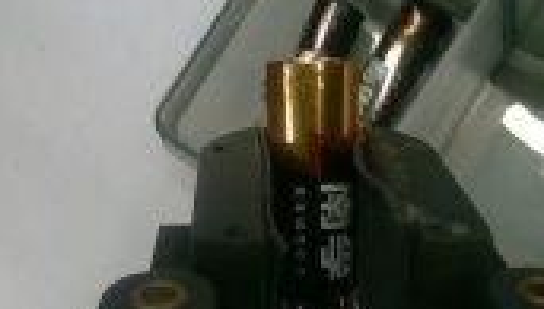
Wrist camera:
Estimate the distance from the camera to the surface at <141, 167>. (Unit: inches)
7.8 inches
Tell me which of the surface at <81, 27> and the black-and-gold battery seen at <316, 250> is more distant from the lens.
the surface at <81, 27>
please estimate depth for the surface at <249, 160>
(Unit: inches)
3.4 inches
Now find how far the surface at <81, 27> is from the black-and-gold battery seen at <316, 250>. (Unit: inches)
6.0 inches
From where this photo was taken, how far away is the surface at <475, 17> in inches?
5.3 inches
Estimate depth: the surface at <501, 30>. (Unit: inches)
6.1 inches
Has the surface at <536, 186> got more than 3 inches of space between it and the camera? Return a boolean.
true
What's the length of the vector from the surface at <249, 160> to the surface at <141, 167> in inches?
4.6 inches
